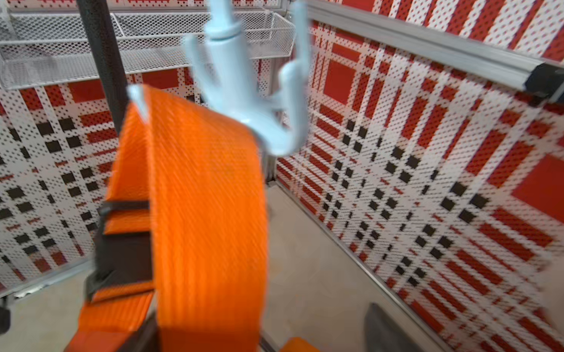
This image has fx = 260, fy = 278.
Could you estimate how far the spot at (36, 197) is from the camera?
approx. 439 mm
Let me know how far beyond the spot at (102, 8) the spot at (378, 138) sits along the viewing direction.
approx. 378 mm
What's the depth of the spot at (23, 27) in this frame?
approx. 302 mm
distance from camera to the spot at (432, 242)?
approx. 514 mm
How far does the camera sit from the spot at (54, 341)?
approx. 405 mm
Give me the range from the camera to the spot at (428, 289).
approx. 554 mm
